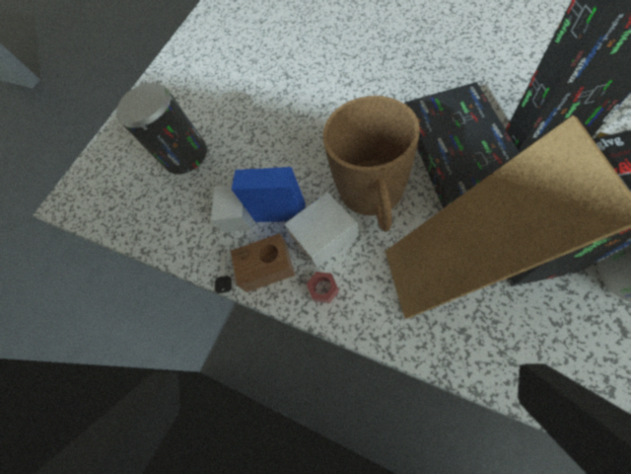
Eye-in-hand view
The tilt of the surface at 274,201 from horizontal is 90°.
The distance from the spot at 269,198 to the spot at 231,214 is 6.2 cm.
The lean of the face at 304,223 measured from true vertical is 90°.
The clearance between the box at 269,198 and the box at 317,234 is 0.6 cm.
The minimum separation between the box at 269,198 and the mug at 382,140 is 4.1 cm.
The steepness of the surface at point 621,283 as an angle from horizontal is 82°.
